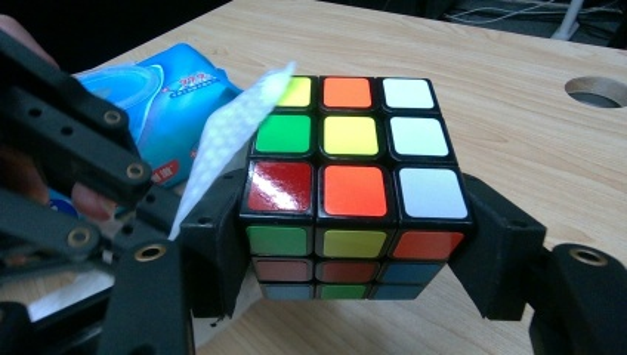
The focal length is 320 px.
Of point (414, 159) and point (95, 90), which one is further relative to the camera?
point (95, 90)

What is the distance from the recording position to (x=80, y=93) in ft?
0.343

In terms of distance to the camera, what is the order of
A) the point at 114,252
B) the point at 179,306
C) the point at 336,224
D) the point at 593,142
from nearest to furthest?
the point at 179,306 → the point at 336,224 → the point at 114,252 → the point at 593,142

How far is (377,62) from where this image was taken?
361 millimetres

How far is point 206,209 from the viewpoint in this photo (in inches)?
2.53

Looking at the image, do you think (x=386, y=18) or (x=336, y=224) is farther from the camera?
(x=386, y=18)

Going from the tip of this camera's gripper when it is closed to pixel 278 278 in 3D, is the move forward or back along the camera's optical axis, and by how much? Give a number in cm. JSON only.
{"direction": "back", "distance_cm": 2.3}

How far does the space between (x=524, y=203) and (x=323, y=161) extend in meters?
0.196

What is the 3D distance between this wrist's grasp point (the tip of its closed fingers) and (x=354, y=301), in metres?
0.097

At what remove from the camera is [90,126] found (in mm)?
107

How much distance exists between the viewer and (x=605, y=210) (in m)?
0.201

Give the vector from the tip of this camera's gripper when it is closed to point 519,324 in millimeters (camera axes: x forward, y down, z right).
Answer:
(52, 69, 97)

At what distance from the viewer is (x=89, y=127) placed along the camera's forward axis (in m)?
0.107

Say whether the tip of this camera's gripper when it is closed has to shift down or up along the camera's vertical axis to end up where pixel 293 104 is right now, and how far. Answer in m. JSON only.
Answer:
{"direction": "up", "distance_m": 0.026}

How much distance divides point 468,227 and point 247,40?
449mm

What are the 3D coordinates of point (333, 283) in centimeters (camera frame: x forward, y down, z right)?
(9.1, 3.0, 0.6)

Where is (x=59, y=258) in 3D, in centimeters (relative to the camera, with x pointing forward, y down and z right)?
(8.7, 2.2, -6.9)

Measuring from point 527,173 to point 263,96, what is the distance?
0.219 m

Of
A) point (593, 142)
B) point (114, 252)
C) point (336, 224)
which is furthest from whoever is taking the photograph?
point (593, 142)

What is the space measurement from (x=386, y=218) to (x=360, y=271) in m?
0.024

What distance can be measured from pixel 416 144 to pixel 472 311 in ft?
0.443

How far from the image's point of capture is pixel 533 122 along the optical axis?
264mm

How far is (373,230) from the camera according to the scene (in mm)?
67

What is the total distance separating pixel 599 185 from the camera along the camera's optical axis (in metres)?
0.214

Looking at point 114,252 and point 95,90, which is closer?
point 114,252

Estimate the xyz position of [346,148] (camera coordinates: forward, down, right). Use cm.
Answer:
(7.7, -0.7, 0.8)
